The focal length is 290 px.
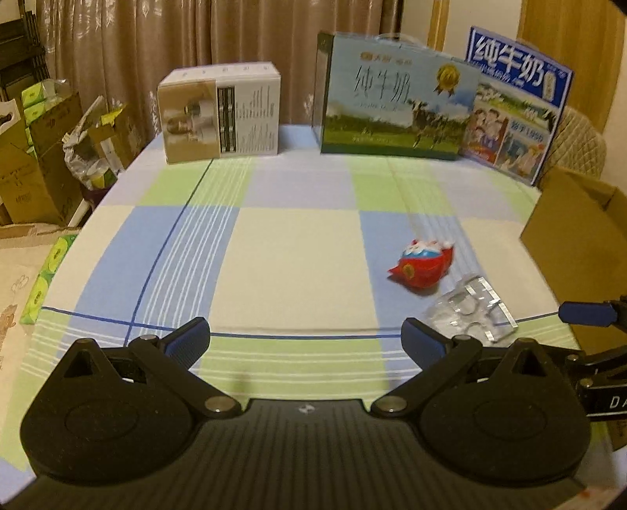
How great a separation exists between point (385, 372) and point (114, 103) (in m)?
1.58

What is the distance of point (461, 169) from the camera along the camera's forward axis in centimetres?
47.9

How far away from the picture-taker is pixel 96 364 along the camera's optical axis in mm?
65

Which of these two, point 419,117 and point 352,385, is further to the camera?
point 419,117

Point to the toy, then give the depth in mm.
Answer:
[421, 265], 248 mm

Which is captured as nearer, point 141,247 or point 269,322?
point 269,322

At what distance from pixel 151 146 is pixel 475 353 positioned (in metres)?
0.56

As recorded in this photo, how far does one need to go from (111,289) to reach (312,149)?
0.37 metres

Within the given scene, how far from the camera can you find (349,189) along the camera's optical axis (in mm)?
391

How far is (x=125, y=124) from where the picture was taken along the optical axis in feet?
2.47

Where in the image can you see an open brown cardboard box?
(576,243)

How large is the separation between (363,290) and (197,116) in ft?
1.08

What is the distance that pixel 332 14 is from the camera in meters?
0.95

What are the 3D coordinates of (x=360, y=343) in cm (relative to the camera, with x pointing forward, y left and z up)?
(22.8, -4.4, -7.6)

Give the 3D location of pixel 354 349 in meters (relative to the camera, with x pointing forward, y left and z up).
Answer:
(0.224, -0.038, -0.080)

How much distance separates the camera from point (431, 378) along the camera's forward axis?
0.233 ft

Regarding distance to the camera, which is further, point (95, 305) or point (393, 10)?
point (393, 10)

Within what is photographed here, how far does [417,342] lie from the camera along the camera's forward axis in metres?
0.12

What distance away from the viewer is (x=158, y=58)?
1.01 metres
